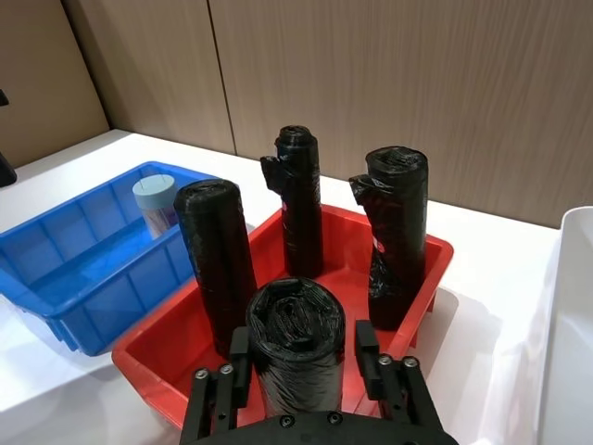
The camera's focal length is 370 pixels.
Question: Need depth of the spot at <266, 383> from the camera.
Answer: 154 mm.

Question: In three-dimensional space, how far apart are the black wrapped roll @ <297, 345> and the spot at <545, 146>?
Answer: 407 mm.

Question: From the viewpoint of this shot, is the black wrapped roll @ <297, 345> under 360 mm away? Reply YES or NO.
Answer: YES.

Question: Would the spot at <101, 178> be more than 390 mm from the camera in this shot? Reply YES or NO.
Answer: YES.

